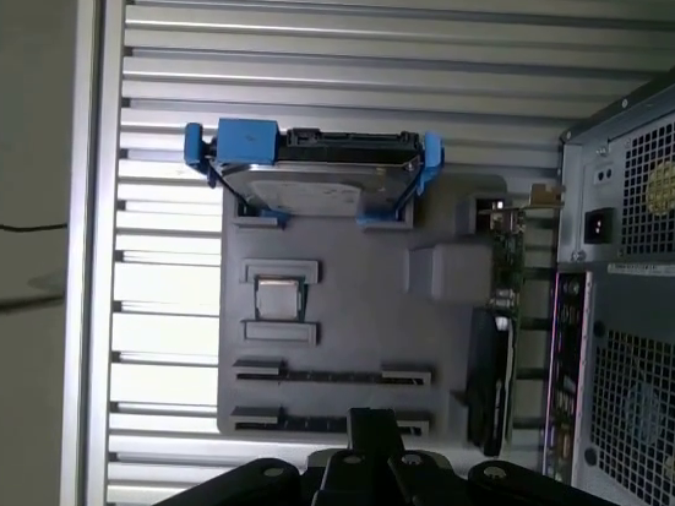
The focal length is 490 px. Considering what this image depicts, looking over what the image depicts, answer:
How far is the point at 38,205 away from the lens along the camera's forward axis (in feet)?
3.849

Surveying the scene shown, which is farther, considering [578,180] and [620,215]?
[578,180]

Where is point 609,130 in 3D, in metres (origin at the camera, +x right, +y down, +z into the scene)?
(0.183, -0.082, 0.326)

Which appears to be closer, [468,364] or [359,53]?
[468,364]

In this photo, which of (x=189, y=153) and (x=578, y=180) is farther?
(x=578, y=180)

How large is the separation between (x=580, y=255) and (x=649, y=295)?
102 mm

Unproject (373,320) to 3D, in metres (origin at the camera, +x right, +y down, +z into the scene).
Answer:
(0.027, 0.051, 0.365)

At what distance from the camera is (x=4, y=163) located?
3.862 ft

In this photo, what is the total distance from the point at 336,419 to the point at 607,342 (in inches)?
7.59

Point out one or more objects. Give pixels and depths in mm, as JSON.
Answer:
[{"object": "metal bracket", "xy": [545, 196], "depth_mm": 251}, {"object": "grey parts holder", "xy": [349, 295], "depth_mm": 365}]

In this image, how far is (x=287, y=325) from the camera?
358 mm

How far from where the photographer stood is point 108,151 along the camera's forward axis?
37.5 centimetres

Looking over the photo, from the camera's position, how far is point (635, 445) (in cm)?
26.0

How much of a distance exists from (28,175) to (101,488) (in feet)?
3.457

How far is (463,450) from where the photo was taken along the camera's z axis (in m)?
0.367

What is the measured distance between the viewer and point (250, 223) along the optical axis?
1.086 ft

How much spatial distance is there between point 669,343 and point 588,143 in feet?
0.565

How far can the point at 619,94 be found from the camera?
0.378 meters
